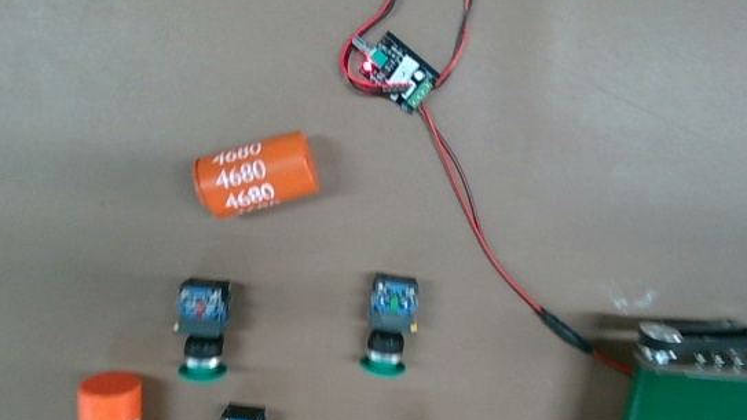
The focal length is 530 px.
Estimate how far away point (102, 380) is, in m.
0.44
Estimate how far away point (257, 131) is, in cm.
40.1
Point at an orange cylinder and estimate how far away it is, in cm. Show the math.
Position in the image: (262, 174)
Opposite edges: (197, 190), (314, 160)
Apparent size = sqrt((314 - 197)^2 + (190 - 160)^2) = 121 px
Actual size: about 8.4 cm
Distance = focal length * actual size / apparent size = 530 * 8.4 / 121 = 36.8 cm
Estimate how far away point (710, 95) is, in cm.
39.8
